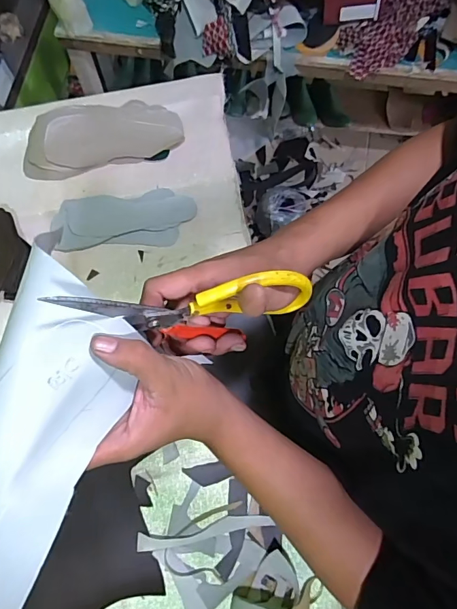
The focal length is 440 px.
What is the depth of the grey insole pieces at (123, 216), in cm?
84.5
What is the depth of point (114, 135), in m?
0.86
